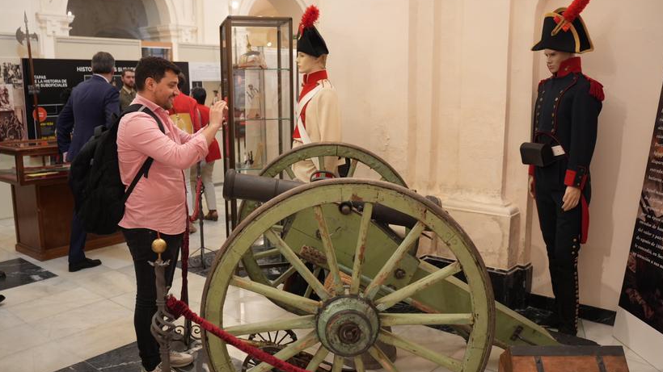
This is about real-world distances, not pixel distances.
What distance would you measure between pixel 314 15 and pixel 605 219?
2.43 meters

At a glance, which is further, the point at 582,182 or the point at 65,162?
the point at 65,162

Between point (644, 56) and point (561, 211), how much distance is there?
1.09 meters

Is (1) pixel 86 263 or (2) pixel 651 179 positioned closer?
(2) pixel 651 179

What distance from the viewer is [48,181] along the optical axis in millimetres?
5452

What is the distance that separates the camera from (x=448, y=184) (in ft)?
14.6

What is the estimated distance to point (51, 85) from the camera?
7546 millimetres

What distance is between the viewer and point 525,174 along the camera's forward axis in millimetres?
4176

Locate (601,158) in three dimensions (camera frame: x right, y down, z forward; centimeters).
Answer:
(181, -18, 395)

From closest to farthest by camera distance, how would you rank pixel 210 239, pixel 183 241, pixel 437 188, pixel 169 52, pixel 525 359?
1. pixel 525 359
2. pixel 183 241
3. pixel 437 188
4. pixel 210 239
5. pixel 169 52

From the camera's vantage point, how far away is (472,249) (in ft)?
7.92

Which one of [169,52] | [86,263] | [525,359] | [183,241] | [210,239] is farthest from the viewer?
[169,52]

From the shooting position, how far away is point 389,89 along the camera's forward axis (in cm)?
443

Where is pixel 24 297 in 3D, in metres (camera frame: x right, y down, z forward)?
(-2.44, 0.89, 4.65)

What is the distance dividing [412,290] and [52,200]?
4.30m

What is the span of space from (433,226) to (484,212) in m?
1.90

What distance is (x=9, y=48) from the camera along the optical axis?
7491 millimetres

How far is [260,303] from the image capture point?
4426 millimetres

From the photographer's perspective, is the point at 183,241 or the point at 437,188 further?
the point at 437,188

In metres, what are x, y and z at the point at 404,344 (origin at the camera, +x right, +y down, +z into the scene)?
(0.32, 0.69, 2.57)

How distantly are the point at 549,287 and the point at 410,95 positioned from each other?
173 cm

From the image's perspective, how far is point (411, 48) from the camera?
170 inches

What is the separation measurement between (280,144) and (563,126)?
253 cm
